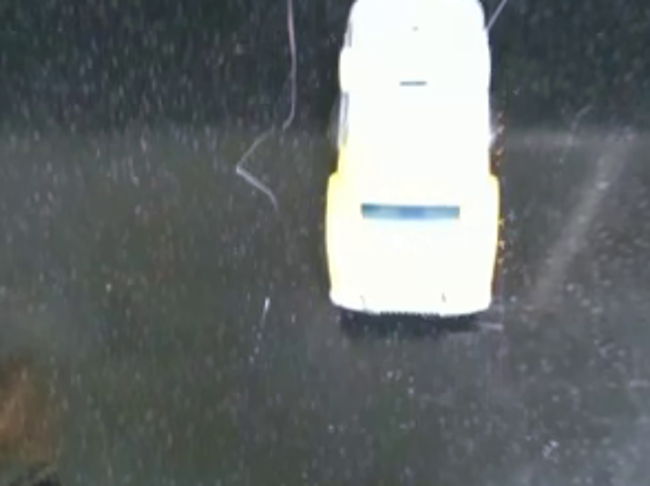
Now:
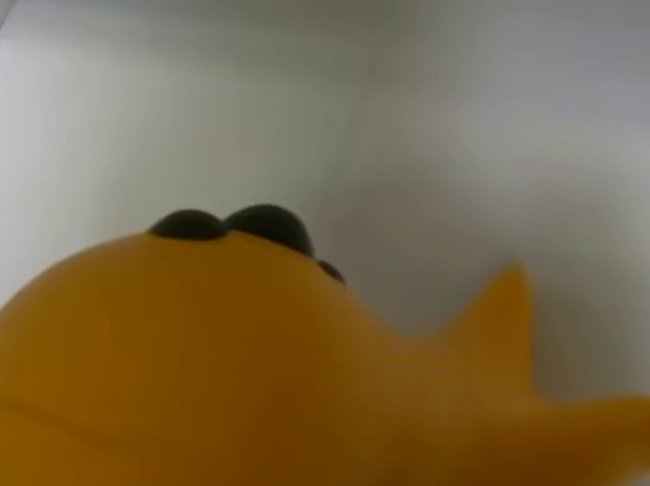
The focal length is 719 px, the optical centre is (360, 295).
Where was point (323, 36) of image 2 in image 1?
out of view
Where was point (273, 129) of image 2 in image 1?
out of view
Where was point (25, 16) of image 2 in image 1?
out of view
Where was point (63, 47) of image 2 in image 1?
out of view
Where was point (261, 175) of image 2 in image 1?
out of view
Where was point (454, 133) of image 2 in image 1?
out of view
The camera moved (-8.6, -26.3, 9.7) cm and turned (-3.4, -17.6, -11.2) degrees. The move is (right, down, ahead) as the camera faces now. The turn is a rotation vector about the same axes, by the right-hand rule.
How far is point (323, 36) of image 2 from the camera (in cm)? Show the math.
In image 1: out of view, so can't triangulate
Estimated depth ≈ 23.5 cm
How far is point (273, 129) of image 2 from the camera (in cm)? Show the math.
In image 1: out of view, so can't triangulate
Estimated depth ≈ 22.9 cm
